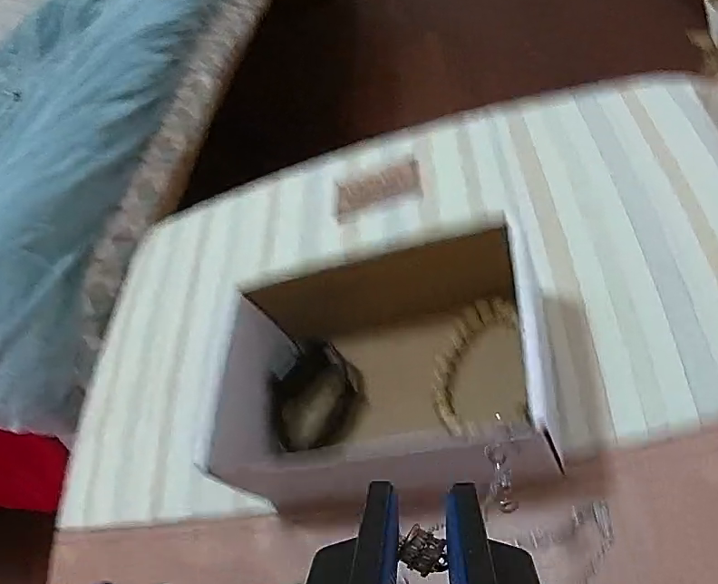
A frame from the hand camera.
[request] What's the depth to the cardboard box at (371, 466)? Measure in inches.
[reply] 10 inches
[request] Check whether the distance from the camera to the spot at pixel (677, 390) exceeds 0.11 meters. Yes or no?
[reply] yes
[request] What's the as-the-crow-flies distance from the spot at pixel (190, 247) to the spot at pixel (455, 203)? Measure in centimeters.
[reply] 27 centimeters
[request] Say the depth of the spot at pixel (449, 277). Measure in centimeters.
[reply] 32 centimeters
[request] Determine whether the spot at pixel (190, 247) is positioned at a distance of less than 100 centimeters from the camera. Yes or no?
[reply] yes
